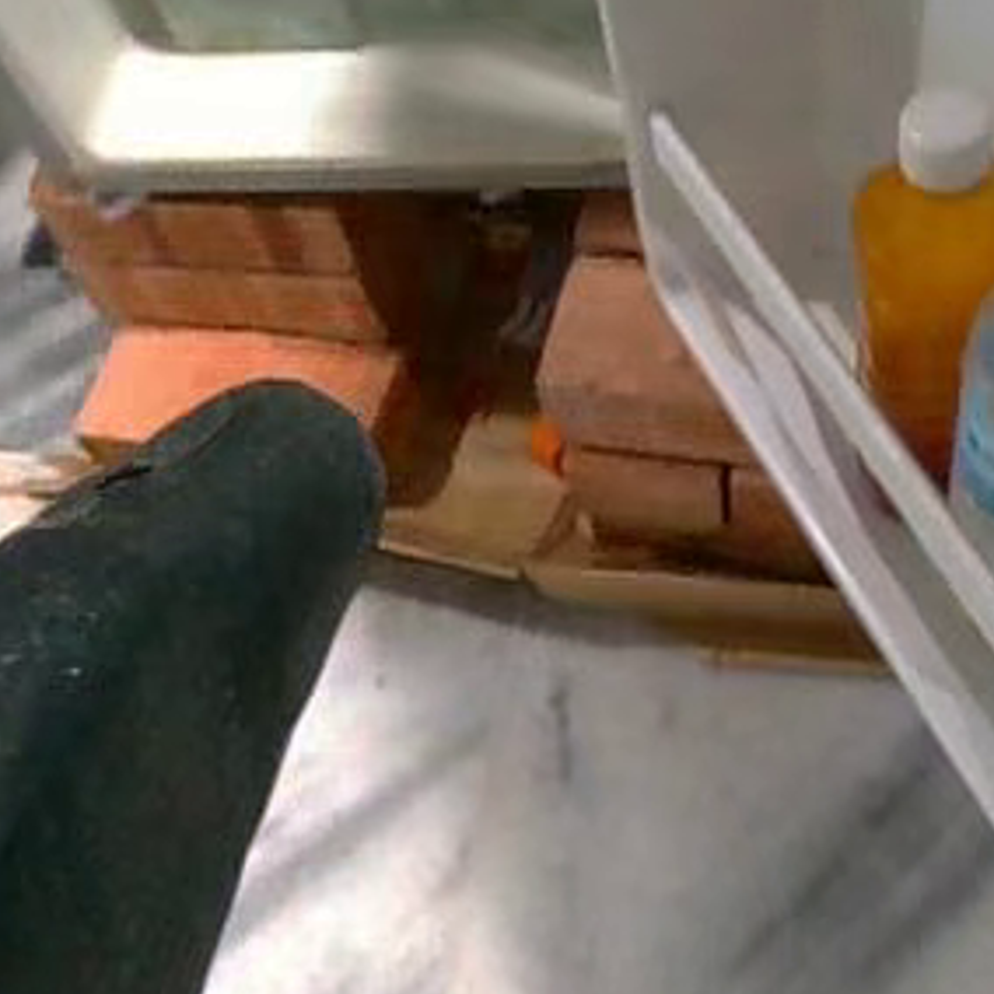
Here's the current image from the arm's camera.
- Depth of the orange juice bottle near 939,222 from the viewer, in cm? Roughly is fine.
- 44 centimetres.
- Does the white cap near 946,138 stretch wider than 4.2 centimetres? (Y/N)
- N.
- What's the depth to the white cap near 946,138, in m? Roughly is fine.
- 0.42 metres.
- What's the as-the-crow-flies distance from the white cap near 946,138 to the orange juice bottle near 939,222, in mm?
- 29 millimetres.
